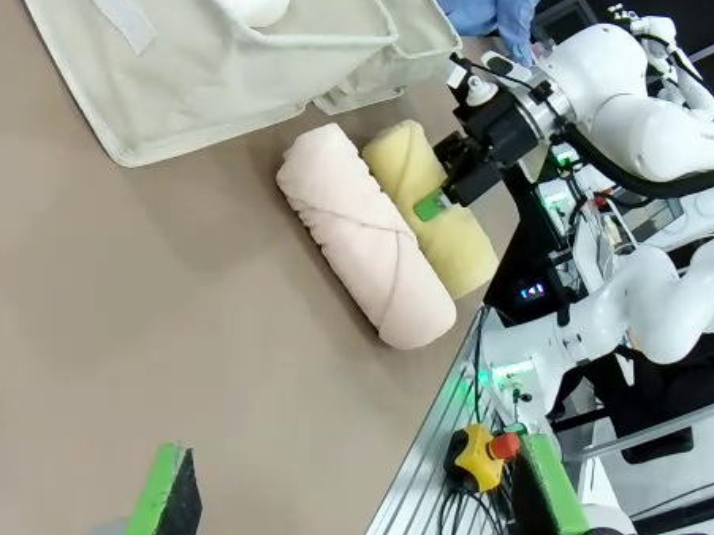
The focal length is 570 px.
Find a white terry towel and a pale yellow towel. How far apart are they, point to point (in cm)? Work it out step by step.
White terry towel: pixel (368, 242), depth ≈ 48.8 cm
Pale yellow towel: pixel (455, 246), depth ≈ 65.6 cm
Offset in the image plane ≈ 10.8 cm
Depth offset = 65.6 − 48.8 = 16.8 cm
Total distance = √(offset in the image plane² + depth offset²) = √(10.8² + 16.8²) = 20.0 cm
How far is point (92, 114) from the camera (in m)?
0.354
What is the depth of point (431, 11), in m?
0.779
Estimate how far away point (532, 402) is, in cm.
104.2
